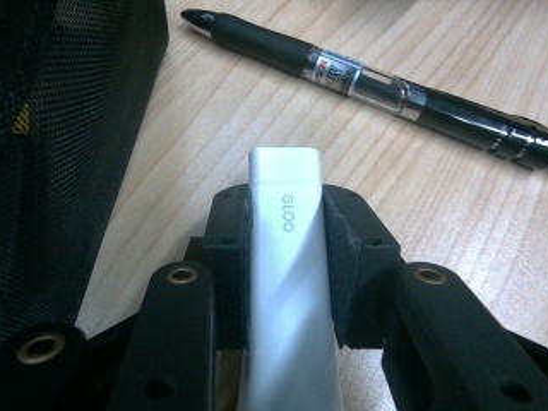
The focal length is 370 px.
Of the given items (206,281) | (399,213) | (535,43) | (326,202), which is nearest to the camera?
(206,281)

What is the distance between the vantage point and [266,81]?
138 mm

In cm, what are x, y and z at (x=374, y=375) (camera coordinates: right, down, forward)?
(2.2, 3.8, 8.5)

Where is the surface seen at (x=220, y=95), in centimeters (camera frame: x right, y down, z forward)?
(-2.0, -4.0, 13.4)

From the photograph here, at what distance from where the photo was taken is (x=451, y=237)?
11.7 cm

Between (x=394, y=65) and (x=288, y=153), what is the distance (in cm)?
7.2

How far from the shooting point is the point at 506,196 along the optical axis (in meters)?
0.124

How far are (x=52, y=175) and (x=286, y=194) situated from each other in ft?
0.182

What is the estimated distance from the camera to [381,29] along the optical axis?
0.502 ft

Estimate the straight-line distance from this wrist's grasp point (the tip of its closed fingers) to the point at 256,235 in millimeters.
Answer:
22

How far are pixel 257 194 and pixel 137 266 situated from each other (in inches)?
1.67

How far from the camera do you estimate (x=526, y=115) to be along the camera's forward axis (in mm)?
139

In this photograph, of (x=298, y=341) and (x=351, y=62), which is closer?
(x=298, y=341)

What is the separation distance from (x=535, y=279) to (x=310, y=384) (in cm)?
7.7

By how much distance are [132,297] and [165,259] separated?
0.014 metres

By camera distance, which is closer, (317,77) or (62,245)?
(62,245)

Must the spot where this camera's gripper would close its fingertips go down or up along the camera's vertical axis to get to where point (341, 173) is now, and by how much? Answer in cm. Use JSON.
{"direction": "up", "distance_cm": 1.8}

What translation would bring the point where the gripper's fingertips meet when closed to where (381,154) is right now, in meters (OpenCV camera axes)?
(0.034, -0.025, 0.014)

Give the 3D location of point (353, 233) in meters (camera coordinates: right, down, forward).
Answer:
(0.017, 0.006, 0.080)

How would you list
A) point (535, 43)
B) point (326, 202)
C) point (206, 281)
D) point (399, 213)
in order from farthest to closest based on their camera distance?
point (535, 43) → point (399, 213) → point (326, 202) → point (206, 281)

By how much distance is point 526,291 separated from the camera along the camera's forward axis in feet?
0.366

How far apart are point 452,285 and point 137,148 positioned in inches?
3.97

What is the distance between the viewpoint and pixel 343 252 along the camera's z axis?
0.275ft

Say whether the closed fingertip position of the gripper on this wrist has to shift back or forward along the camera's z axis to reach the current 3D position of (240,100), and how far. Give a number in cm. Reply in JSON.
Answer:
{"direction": "forward", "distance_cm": 2.0}

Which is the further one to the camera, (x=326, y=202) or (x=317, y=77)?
(x=317, y=77)

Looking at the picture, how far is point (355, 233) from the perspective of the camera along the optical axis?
0.261ft

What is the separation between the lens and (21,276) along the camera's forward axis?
74mm
